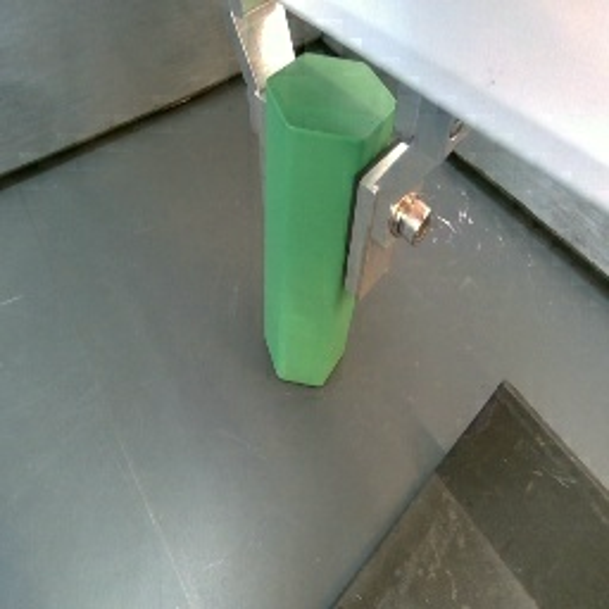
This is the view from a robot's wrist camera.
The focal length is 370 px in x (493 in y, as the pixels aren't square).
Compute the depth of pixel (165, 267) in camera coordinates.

0.208m or so.

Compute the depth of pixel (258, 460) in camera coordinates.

0.163m or so.

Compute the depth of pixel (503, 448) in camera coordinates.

0.145m or so.

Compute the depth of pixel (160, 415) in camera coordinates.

0.169m or so.

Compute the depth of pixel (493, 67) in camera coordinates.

0.064m or so.

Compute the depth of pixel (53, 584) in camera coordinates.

0.137m or so.

